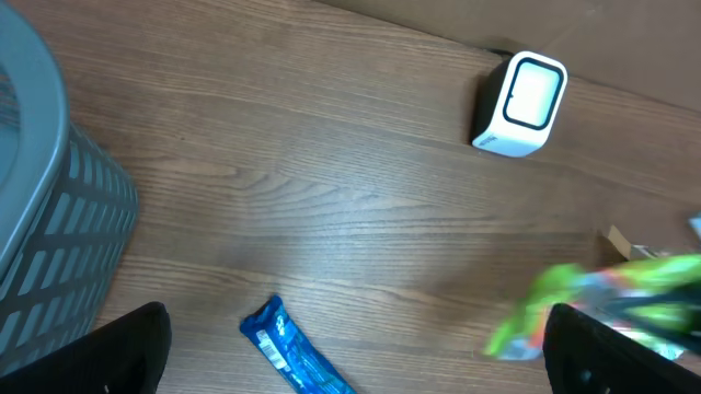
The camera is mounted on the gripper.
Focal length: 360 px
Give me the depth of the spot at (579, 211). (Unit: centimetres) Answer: About 55.2cm.
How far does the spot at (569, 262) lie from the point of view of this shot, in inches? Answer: Maybe 21.2in.
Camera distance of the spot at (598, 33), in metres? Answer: Roughly 0.474m.
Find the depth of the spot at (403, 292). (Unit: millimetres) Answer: I'd say 476mm.
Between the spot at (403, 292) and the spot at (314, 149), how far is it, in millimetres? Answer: ~225mm
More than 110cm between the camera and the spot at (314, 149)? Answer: nope
